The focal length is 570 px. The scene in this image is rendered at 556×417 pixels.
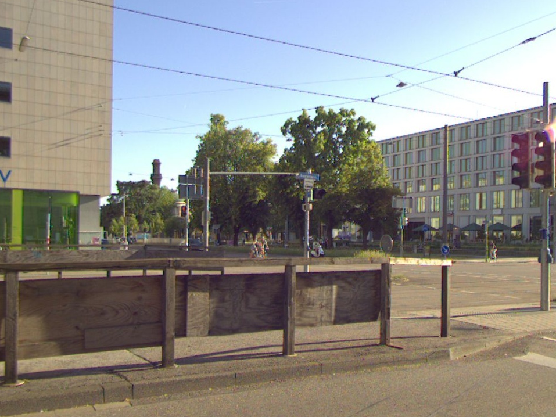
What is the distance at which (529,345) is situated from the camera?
7605 mm

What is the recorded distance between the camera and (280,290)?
649 cm

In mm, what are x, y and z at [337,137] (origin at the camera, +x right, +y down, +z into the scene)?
(6961, -7890, 67310)

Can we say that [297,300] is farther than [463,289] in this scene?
No

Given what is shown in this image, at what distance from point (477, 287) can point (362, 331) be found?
31.4ft

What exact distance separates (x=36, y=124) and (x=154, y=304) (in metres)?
35.2

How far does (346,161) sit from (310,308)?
58476mm

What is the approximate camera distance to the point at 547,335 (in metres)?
8.29

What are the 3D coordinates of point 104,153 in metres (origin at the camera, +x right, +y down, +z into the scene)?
(-11.82, -3.55, 39.30)

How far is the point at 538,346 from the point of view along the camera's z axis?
7552 millimetres

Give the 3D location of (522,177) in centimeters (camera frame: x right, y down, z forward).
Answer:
(485, -58, 1134)

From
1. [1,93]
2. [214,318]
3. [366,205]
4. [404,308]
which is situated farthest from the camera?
[366,205]

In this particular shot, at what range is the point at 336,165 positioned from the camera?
2632 inches

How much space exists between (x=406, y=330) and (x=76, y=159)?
34.3 metres

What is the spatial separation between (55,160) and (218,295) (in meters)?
34.8

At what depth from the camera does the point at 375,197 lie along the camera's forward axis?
193 feet

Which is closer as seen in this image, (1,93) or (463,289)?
(463,289)

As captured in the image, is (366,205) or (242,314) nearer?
(242,314)

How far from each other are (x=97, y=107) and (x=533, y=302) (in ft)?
111

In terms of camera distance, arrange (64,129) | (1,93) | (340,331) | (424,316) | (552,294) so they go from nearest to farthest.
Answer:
1. (340,331)
2. (424,316)
3. (552,294)
4. (64,129)
5. (1,93)

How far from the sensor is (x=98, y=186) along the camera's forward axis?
3911 cm

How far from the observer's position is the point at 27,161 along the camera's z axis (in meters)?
36.9

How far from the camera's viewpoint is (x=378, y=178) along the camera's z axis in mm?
59527
